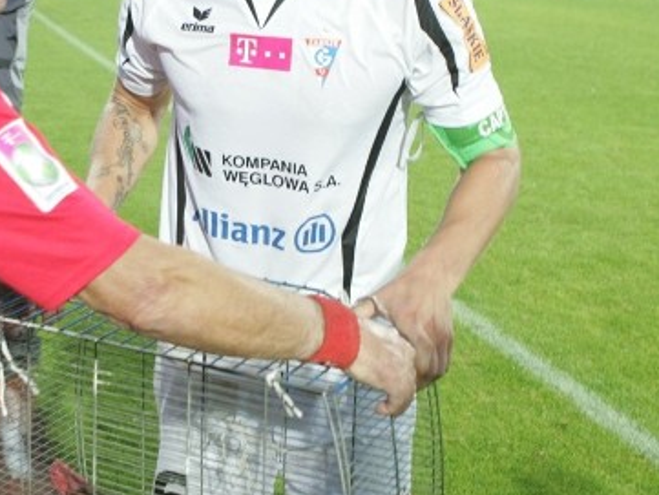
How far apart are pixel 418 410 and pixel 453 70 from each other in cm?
91

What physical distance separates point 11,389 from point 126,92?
1293 millimetres

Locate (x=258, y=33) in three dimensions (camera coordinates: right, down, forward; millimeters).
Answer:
(-171, -516, 3059)

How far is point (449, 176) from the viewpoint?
1098 cm

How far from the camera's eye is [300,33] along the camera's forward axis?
3021mm

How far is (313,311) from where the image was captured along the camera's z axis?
6.53ft

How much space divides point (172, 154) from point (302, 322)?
57.8 inches

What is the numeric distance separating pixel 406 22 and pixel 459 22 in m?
0.13

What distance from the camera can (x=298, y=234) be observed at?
3.13m

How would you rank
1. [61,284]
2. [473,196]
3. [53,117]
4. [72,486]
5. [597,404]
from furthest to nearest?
[53,117], [597,404], [473,196], [72,486], [61,284]

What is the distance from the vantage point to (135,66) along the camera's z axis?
3.36 metres

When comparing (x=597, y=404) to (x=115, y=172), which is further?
(x=597, y=404)

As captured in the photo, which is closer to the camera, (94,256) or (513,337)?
(94,256)

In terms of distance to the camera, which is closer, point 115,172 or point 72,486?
point 72,486

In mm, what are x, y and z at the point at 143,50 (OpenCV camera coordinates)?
(-488, -519, 3301)

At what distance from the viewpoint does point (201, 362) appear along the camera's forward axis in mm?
2160

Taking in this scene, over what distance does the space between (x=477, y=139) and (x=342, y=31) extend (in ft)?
1.35

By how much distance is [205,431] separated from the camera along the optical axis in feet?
7.55

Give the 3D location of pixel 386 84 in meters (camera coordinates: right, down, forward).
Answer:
(0.13, -0.39, 3.04)

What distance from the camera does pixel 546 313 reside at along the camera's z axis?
735 centimetres

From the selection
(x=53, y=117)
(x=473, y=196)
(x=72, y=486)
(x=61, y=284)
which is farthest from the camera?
(x=53, y=117)

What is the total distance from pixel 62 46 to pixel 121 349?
56.5 feet

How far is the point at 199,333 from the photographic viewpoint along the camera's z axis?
1.88m
